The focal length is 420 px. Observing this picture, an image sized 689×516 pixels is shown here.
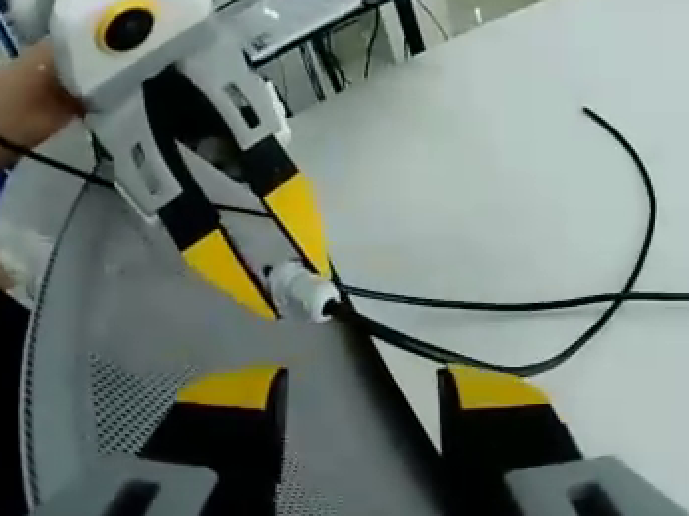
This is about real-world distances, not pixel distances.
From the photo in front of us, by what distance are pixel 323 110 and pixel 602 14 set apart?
1.848ft

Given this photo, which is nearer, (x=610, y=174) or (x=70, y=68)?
(x=70, y=68)

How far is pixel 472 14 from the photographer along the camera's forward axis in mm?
2268

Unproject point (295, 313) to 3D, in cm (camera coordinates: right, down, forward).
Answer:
(-2.1, 2.4, 17.7)

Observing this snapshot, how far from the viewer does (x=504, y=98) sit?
51.7 centimetres

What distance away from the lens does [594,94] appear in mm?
458

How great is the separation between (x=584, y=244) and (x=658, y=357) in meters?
0.132

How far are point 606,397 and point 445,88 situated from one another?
49.0 centimetres

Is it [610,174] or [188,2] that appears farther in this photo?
[610,174]

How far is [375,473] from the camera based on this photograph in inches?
10.83

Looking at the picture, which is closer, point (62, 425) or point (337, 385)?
point (62, 425)

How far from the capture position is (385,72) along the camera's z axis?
67.8cm

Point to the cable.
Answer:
(608, 297)

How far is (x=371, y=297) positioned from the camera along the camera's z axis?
0.399 m

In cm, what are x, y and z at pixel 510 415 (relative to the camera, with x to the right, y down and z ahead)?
(3.4, 3.4, 8.0)

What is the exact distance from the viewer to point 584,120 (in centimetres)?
43.7

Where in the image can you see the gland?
[305, 293]

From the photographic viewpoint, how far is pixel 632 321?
0.282 metres

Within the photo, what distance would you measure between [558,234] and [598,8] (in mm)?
585
